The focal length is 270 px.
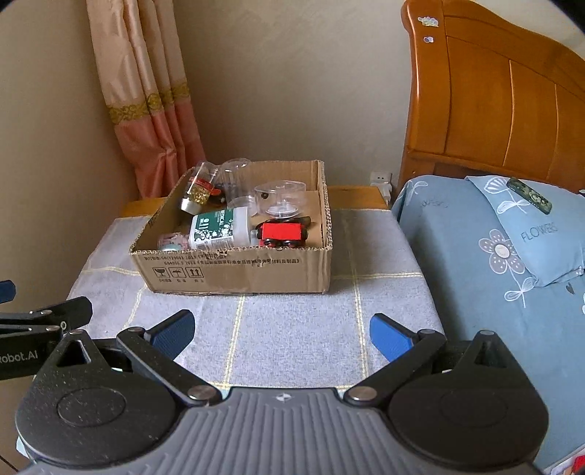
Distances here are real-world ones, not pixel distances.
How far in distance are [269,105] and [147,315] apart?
0.808 meters

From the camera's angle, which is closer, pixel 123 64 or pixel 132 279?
pixel 132 279

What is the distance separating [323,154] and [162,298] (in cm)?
81.2

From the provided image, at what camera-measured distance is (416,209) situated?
687 millimetres

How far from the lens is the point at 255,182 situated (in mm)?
497

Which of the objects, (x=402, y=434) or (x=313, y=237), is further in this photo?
(x=313, y=237)

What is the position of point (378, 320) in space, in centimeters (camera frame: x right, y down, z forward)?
(4.5, 3.3, 12.0)

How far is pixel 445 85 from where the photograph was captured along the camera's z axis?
22.47 inches

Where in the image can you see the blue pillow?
(527, 227)

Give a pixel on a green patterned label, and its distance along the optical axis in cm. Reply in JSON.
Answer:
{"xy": [219, 228], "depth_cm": 35.4}

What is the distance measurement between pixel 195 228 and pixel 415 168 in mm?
696

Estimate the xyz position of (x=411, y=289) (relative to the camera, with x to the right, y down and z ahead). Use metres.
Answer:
(0.172, 0.051, 0.332)

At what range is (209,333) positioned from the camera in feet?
0.996

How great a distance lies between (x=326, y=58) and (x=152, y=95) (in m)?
0.552

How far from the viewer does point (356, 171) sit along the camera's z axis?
0.989 meters

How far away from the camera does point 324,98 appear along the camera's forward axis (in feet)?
2.676

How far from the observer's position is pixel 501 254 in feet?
1.611

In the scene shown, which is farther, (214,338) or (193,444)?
(214,338)

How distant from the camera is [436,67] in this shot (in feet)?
1.811
